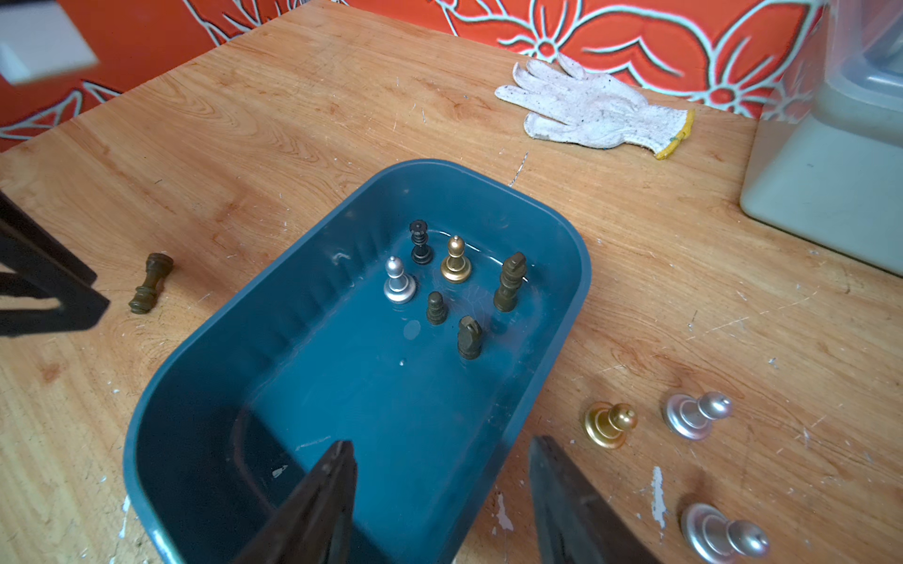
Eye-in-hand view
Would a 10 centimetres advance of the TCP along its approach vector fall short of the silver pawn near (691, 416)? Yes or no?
No
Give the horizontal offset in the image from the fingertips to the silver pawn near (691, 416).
Right by 14.9 centimetres
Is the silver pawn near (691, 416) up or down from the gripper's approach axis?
Down
